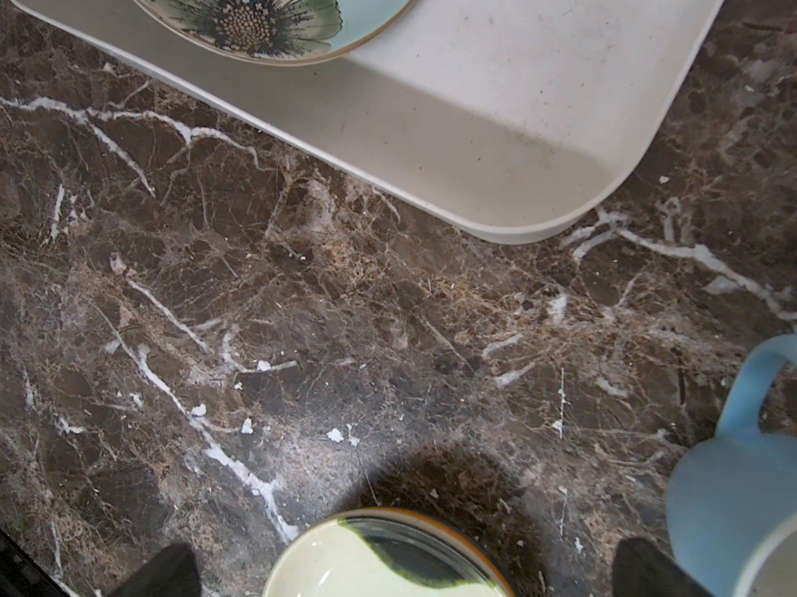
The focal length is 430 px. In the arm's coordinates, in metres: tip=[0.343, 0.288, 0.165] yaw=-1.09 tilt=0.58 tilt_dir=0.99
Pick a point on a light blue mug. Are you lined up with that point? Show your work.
Light blue mug: at (747, 478)
Spot straight below the gripper: (484, 424)
Offset right in the image ≈ 0.094 m
Offset up in the image ≈ 0.004 m
Image right, in the arm's axes = (cos(yaw), sin(yaw)) = (cos(-1.09), sin(-1.09)) = (0.462, -0.887)
Image up, in the arm's axes = (-sin(yaw), cos(yaw)) = (0.887, 0.462)
Move = offset right * image right + offset up * image up = 0.094 * (0.462, -0.887) + 0.004 * (0.887, 0.462) = (0.047, -0.082) m
Goal = tip + move = (0.343, 0.288) + (0.047, -0.082) = (0.390, 0.206) m
Length of the move = sqrt(0.047^2 + (-0.082)^2) = 0.095 m
Lined up (within 0.02 m)? 0.095 >= 0.02, so no
